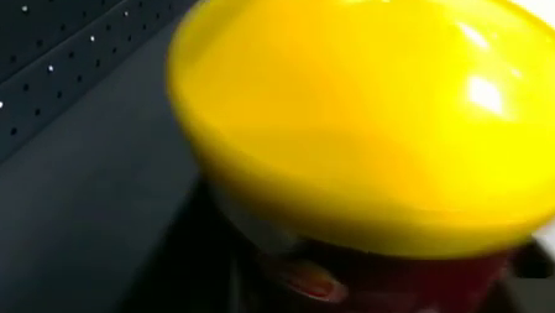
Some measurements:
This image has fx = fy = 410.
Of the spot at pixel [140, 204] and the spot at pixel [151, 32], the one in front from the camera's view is the spot at pixel [140, 204].
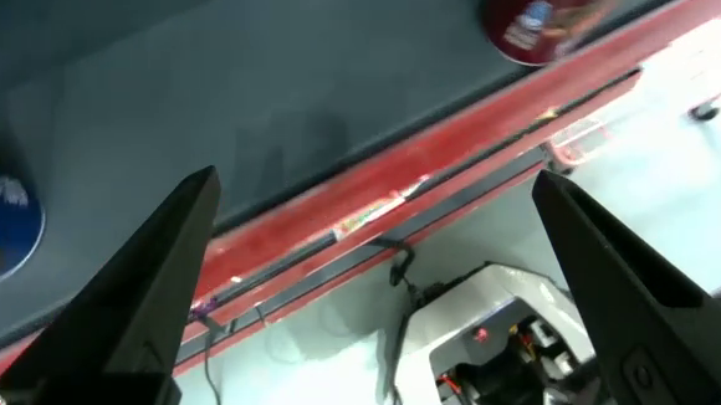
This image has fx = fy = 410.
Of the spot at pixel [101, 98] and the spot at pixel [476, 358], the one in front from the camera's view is the spot at pixel [101, 98].
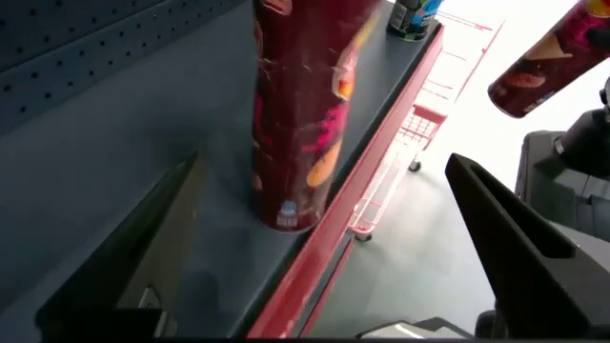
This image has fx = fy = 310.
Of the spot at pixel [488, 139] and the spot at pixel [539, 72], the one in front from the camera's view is the spot at pixel [539, 72].
